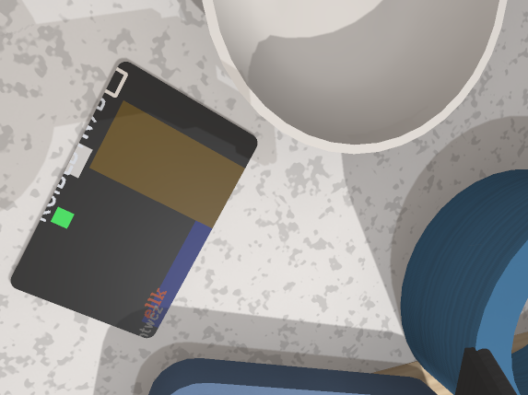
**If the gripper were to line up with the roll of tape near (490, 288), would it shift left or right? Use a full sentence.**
To bring the tool in line with the roll of tape near (490, 288), nudge it right.

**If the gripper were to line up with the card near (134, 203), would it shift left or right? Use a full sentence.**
To bring the tool in line with the card near (134, 203), nudge it left.

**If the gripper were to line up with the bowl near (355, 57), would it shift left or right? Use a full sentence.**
To bring the tool in line with the bowl near (355, 57), nudge it right.

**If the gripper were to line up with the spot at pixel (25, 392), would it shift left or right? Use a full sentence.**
To bring the tool in line with the spot at pixel (25, 392), nudge it left.

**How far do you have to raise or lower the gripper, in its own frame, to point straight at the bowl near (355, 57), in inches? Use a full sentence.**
In the gripper frame, the vertical correction needed to align with the bowl near (355, 57) is 2.1 inches up.

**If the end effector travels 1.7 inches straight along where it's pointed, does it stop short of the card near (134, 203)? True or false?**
True

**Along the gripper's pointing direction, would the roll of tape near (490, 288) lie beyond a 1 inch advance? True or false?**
True

